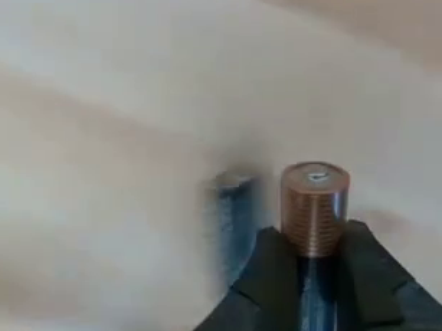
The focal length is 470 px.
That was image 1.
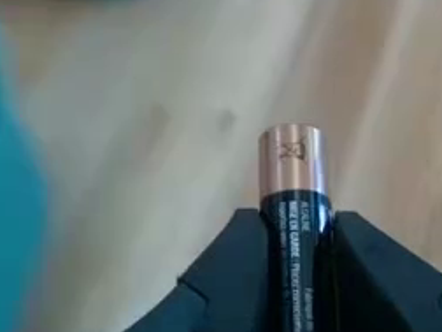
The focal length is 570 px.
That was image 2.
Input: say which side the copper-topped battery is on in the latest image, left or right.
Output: Right.
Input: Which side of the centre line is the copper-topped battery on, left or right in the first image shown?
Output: Right.
